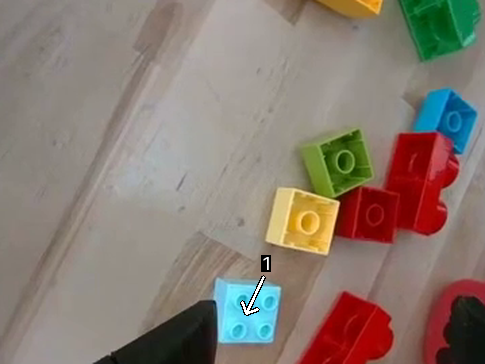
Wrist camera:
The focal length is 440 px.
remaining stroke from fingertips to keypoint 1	110 mm
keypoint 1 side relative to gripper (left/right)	left
